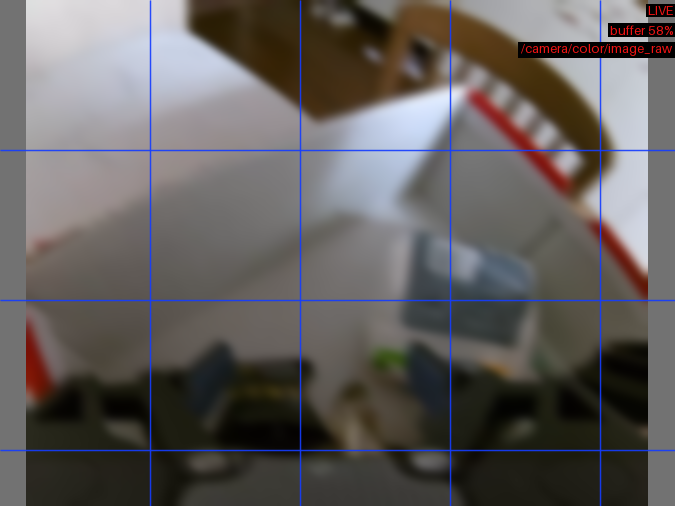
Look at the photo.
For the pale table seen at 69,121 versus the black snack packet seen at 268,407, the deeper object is the pale table.
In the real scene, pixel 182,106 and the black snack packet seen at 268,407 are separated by 28.3 cm, point to point.
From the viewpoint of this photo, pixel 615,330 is 20.3 cm away.
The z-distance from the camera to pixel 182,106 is 31.5 cm.
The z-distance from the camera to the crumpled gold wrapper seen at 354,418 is 16.8 cm.
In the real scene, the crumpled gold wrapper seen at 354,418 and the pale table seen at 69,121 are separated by 34.5 cm, point to point.
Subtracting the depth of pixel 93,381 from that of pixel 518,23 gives 123.8 cm.
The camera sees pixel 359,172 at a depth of 22.4 cm.
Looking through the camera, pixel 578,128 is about 50.5 cm away.
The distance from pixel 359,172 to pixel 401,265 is 6.2 cm.
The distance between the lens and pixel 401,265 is 20.3 cm.
